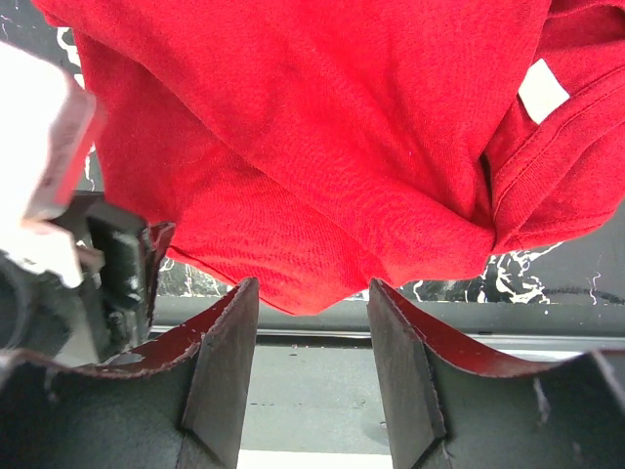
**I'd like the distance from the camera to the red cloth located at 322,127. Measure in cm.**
Looks like 21.1 centimetres.

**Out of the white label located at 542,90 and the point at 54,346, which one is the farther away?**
Farther: the white label located at 542,90

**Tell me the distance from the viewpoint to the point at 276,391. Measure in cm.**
Around 32.6 centimetres.

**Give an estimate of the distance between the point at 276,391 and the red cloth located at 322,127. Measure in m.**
About 0.226 metres.

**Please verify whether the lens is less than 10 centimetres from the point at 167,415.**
yes

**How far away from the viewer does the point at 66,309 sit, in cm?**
Depth: 14.9 centimetres.

